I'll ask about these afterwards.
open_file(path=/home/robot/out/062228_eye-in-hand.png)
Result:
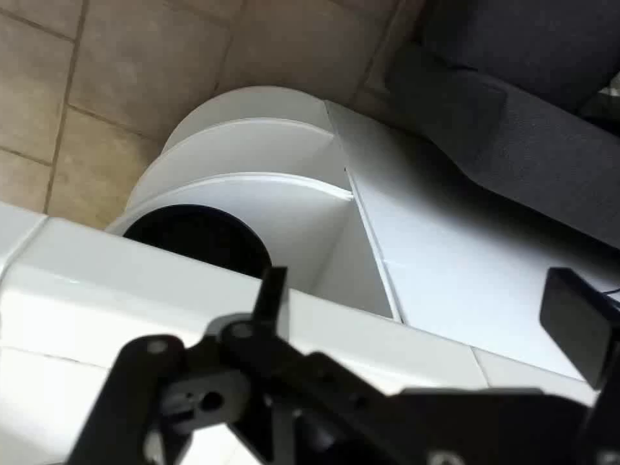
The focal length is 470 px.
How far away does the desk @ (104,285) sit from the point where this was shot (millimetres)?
I'd say 268 millimetres.
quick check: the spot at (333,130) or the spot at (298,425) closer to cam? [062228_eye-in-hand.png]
The closer one is the spot at (298,425).
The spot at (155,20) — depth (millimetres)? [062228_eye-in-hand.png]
1039 millimetres, roughly.
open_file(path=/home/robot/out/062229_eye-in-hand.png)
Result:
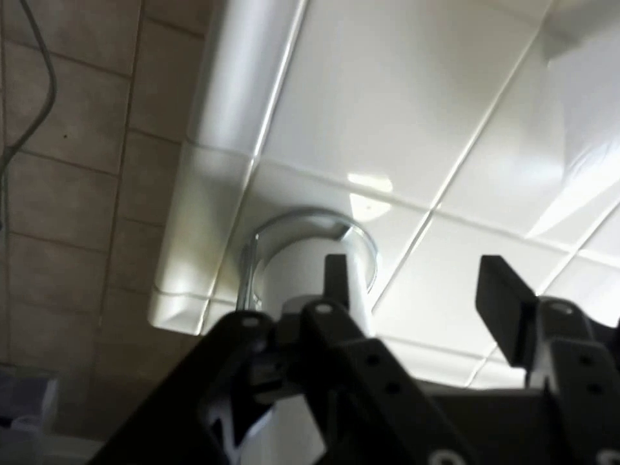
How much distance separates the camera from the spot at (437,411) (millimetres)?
About 78 millimetres.
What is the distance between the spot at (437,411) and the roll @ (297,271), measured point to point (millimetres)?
They're about 296 millimetres apart.
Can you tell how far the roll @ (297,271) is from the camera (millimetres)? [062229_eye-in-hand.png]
373 millimetres or so.
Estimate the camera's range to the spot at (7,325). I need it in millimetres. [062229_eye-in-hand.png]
Somewhere near 1699 millimetres.
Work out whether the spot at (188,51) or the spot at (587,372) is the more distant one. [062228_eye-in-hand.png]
The spot at (188,51) is further away.
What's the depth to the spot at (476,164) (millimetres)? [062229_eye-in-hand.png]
Its depth is about 374 millimetres.
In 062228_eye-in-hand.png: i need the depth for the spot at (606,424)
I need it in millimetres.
Depth: 75 millimetres.
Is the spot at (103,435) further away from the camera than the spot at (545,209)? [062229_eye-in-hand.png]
Yep.
